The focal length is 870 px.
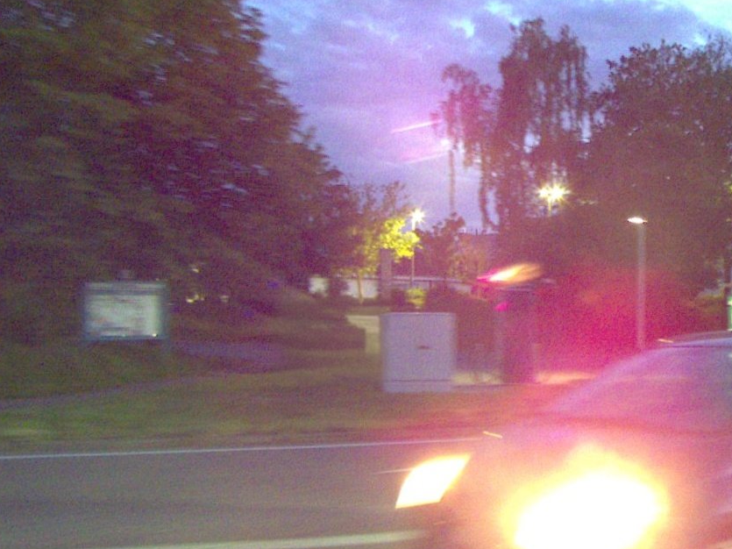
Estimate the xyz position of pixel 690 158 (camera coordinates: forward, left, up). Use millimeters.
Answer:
(38793, -14978, 5248)

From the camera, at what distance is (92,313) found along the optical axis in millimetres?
22762

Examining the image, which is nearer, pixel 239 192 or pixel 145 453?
pixel 145 453

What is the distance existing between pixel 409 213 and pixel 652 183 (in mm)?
39817

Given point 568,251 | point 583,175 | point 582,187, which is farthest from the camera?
point 582,187

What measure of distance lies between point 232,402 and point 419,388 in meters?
3.97

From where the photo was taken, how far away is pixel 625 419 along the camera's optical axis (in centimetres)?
412

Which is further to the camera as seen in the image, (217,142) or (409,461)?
(217,142)

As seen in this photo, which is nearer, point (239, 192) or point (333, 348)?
point (333, 348)

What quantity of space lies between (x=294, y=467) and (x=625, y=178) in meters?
33.0

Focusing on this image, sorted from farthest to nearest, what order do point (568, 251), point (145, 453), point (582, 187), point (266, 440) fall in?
point (582, 187) > point (568, 251) > point (266, 440) > point (145, 453)

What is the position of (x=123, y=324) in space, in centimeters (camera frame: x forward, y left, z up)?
(2322, 598, -123)

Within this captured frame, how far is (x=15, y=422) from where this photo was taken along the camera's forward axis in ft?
42.9

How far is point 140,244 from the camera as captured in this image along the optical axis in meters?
25.3

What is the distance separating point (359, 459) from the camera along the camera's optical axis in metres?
10.0

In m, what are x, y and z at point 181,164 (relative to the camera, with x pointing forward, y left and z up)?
(27.84, 5.42, 3.15)

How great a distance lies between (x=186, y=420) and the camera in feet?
42.9

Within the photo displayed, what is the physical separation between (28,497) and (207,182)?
1814 centimetres

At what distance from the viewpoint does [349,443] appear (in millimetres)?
11346

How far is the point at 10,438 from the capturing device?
11.6m

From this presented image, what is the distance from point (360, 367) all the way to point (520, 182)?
1751 cm

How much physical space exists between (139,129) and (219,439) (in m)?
13.1

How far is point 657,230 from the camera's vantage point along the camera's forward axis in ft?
125
